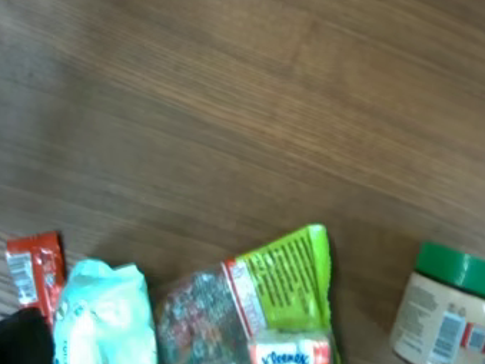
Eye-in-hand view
Is the gap between the fingertips and the red stick packet at (35,260) smaller than 40 cm?
[a] No [b] Yes
b
